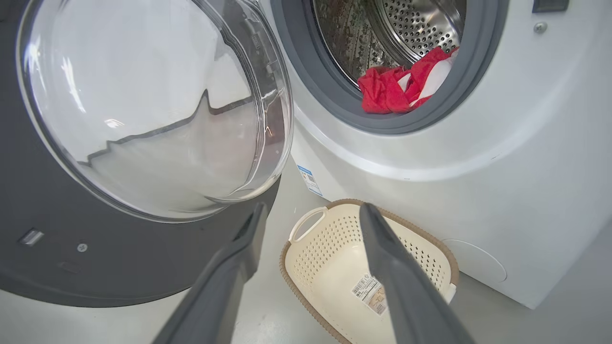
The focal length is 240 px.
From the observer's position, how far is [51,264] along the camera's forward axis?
0.618ft

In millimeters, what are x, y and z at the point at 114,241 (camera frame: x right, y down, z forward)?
(-187, 50, 227)

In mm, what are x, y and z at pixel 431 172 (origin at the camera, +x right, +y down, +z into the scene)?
(198, -30, 365)

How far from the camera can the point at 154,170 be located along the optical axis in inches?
8.82

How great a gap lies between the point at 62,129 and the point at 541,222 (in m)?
0.501

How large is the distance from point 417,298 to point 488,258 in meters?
0.429

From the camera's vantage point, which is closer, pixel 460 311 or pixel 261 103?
pixel 261 103

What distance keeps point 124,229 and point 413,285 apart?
0.892ft

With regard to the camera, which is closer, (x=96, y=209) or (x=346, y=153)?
(x=96, y=209)

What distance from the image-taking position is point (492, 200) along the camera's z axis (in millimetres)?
304

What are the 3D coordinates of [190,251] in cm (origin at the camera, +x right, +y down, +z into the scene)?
(-14.9, 7.7, 30.3)

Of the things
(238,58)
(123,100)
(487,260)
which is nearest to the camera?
(123,100)

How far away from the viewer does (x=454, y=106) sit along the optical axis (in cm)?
28.5

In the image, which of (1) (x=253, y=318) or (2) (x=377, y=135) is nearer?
(2) (x=377, y=135)

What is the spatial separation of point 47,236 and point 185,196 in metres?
0.115

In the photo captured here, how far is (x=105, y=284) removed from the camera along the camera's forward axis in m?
0.224

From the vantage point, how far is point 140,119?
207mm

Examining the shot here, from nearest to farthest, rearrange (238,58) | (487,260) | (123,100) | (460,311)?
1. (123,100)
2. (238,58)
3. (487,260)
4. (460,311)

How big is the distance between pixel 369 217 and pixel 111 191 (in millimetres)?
241

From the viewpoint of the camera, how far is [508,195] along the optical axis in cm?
28.3

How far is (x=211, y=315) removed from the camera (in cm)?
6.1

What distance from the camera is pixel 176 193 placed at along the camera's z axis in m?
0.250

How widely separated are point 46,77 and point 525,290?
64.7 cm
